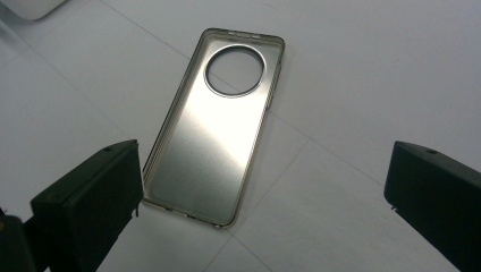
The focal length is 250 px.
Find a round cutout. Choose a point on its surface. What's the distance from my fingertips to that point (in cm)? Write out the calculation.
Where the fingertips would meet: pixel (259, 150), depth ~ 11.2 cm
Round cutout: pixel (236, 65), depth ~ 22.8 cm
Forward = object depth - fingertip depth = 22.8 - 11.2 = 11.6 cm
Right of the fingertips ~ -1.2 cm
Down from the fingertips ~ -7.2 cm
Straight-line distance = sqrt(forward**2 + right**2 + down**2) = sqrt(11.6**2 + (-1.2)**2 + (-7.2)**2) = 13.7 cm
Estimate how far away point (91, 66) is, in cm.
25.1
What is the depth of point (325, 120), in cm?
19.6
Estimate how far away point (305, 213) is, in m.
0.172
